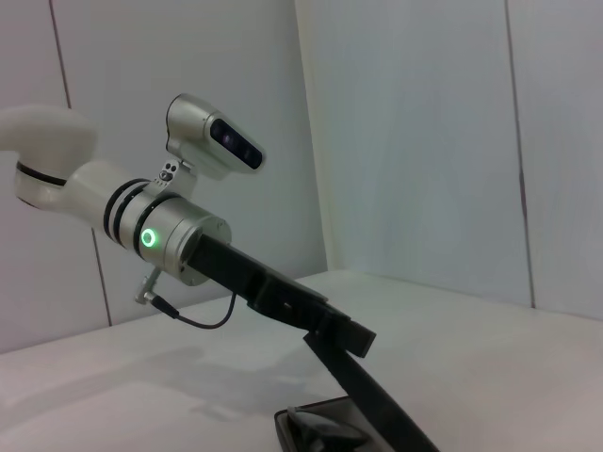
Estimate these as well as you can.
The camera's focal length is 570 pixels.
If you stretched a string from the point at (78, 87) straight to the point at (39, 219), how long would it be? I need it in meters. Use a full sentence. A straight line from the point at (78, 87) to the point at (39, 219) would be 0.167 m long.
is the point at (160, 405) closer than 0.4 m to the camera
Answer yes or no. no
How much farther than the point at (513, 345) is the point at (321, 285) from the camera? I need it in meters. Use a full sentence. Along the optical axis, the point at (321, 285) lies beyond the point at (513, 345) by 0.303 m.
Depth estimate for the point at (39, 219), please. I need it in meters. Use a full sentence. The point at (39, 219) has a depth from the camera of 0.688 m.
What's the range from the camera to the point at (78, 87)? I need it in meters. Use a full sentence. The point at (78, 87) has a depth from the camera of 0.694 m.
